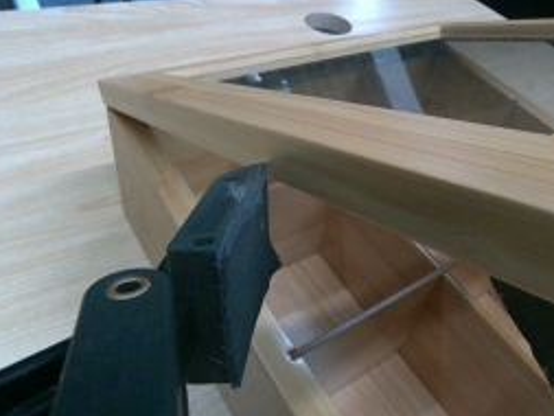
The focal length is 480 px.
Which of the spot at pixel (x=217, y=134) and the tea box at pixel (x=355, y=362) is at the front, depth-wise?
the spot at pixel (x=217, y=134)
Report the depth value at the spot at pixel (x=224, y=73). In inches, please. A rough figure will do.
10 in
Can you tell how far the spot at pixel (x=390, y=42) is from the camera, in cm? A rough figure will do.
31 cm
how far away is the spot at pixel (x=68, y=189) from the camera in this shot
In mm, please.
292 mm
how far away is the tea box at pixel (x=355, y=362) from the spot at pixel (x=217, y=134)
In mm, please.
114 mm
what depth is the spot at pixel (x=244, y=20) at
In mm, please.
467 mm
